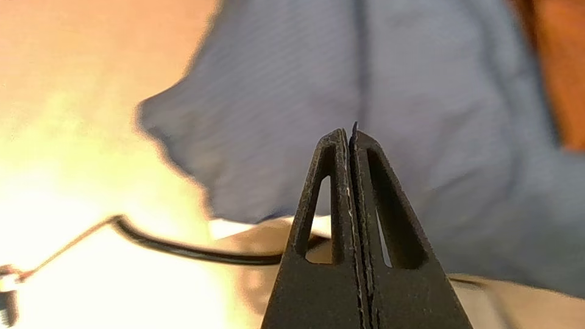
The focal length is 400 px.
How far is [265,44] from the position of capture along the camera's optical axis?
350mm

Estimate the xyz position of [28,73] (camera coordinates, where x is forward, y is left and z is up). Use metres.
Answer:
(0.913, 0.593, 0.205)

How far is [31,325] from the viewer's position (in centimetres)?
74.2

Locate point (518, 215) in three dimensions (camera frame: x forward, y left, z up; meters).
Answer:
(0.453, -0.267, -0.061)

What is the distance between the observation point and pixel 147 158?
2.986 ft

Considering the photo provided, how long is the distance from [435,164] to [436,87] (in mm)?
77

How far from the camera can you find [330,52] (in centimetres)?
36.4

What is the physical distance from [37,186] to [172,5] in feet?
1.84

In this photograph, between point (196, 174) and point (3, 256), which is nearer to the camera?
point (196, 174)

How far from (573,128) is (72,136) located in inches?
36.13

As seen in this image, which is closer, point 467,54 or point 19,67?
point 467,54

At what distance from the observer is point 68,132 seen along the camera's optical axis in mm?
889

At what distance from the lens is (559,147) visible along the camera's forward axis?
414mm

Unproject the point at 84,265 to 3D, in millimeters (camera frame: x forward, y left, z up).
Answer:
(796, 405, -198)

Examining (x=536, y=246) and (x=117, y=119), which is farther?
(x=117, y=119)

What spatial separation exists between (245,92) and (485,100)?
0.24 metres

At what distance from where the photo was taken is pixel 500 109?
394 mm

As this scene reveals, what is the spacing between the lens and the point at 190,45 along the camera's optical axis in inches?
41.15

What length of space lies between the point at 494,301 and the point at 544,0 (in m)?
0.59

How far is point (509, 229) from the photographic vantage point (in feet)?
1.56

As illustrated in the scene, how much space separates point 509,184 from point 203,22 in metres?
0.91
